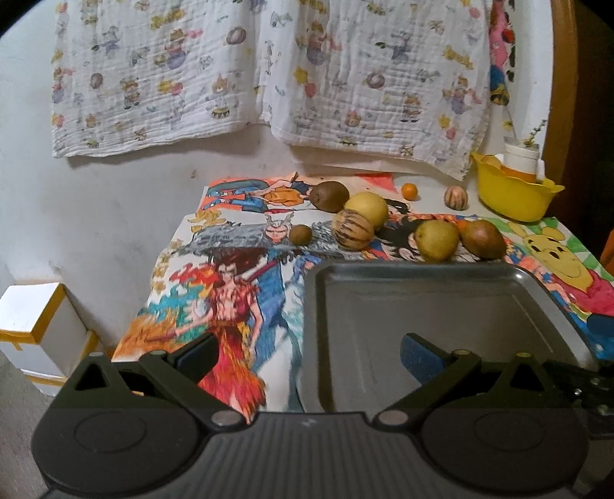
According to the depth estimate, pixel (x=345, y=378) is 207 millimeters from the camera.
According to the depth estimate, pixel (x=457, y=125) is 481 millimeters from the camera.
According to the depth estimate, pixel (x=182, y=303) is 268 millimeters from the camera.
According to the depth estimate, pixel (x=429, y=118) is 477 millimeters from the camera.
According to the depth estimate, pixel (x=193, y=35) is 359 millimeters from the camera.
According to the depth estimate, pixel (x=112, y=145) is 452 millimeters from the camera.
